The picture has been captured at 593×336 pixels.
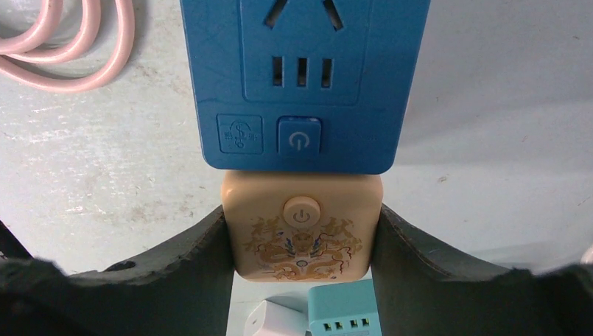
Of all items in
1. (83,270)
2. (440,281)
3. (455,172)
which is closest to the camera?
(440,281)

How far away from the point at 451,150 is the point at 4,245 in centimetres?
34.3

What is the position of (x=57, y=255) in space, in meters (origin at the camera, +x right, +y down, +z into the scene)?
(-0.196, 0.071, 0.262)

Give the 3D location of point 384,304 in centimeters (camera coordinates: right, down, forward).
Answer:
(3.0, 4.6, 10.5)

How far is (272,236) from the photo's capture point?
0.115 meters

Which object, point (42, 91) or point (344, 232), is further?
point (42, 91)

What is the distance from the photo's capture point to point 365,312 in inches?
9.85

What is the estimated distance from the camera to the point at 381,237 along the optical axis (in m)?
0.108

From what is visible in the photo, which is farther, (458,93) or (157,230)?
(157,230)

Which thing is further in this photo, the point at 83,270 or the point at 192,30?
the point at 83,270

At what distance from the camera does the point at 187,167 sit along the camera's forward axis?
207mm

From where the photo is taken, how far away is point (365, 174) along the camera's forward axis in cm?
9.8

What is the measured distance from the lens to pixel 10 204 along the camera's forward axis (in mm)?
230

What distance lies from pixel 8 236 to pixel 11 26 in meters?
0.177

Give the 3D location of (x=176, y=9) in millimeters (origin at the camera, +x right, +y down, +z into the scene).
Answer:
(-58, -76, 152)

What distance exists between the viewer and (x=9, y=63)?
165mm

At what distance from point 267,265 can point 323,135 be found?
0.062 meters

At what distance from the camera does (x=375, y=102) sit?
0.274 ft

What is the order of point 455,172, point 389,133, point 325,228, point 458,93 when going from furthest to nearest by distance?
point 455,172 > point 458,93 > point 325,228 > point 389,133

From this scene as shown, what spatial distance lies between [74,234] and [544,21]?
1.087 ft

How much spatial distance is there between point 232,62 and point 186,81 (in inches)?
4.19

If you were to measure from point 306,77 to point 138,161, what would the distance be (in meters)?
0.163

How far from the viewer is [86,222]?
23.8cm
